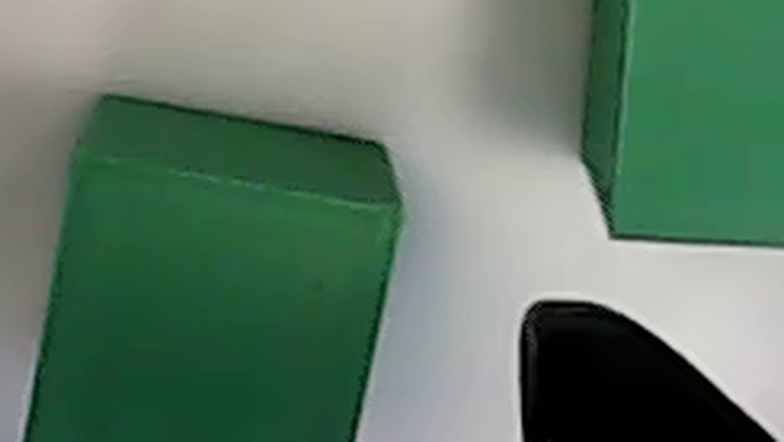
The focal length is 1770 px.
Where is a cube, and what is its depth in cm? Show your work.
Pixel: (228, 245)
Edge pixels: (55, 279), (376, 336)
Span in pixels = √((376 - 55)² + (336 - 279)²) = 326 px
Actual span ≈ 2.1 cm
Depth = focal length × actual span / span in pixels = 1770 × 2.1 / 326 = 11.4 cm
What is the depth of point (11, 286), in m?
0.126
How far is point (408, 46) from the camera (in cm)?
12.6
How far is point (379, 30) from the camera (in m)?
0.126
